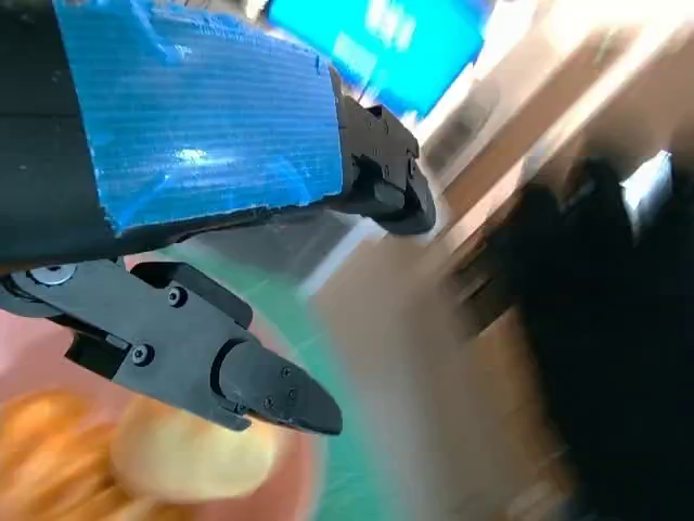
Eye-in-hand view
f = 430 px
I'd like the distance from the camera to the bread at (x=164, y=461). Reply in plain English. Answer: Estimated at 17.0 centimetres.
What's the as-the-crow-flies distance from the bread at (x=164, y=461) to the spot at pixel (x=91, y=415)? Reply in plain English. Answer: Straight line: 6.0 centimetres.
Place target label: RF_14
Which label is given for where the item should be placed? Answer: The item should be placed at RF_14.
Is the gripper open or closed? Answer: It is open.
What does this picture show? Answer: A black gripper with blue tape on one finger is seen close up, with a blurry pink dish of orange and pale yellow items below it, a bright blue screen at the top and a dark shape on the right.
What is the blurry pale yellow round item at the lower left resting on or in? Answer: A pink dish or plate.
